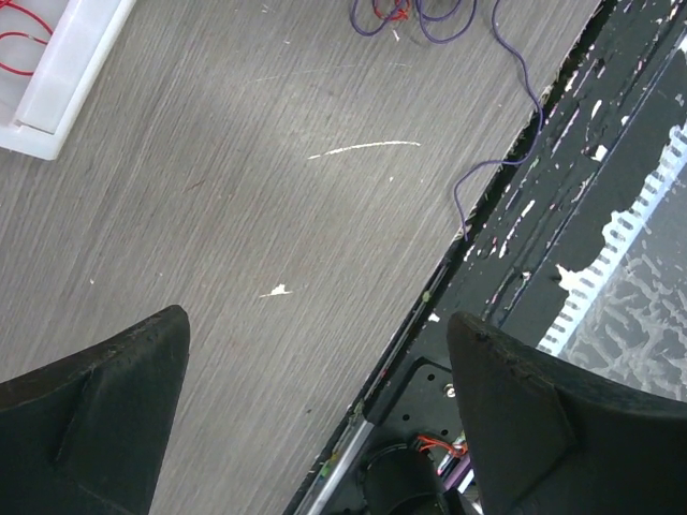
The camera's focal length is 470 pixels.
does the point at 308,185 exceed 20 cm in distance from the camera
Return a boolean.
True
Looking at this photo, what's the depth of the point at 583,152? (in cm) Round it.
Depth: 36 cm.
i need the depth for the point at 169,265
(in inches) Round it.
Roughly 12 in.
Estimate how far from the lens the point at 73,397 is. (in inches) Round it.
That's 3 in.
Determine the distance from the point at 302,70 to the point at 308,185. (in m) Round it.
About 0.07 m.
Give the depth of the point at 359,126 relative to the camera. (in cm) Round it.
Roughly 32 cm.
